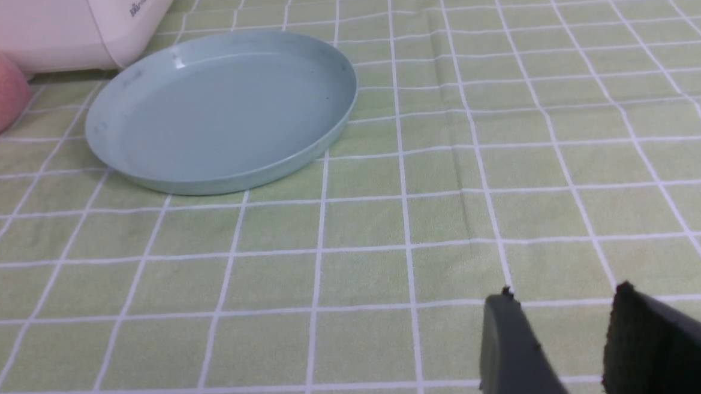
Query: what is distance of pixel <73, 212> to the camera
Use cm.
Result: Around 33.3 centimetres
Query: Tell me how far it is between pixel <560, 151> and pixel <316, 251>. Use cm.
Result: Around 16.3 centimetres
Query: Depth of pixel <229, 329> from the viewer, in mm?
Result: Around 259 millimetres
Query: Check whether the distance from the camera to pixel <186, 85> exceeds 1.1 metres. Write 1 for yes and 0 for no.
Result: 0
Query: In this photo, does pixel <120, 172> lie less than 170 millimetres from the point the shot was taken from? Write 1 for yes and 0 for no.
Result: 0
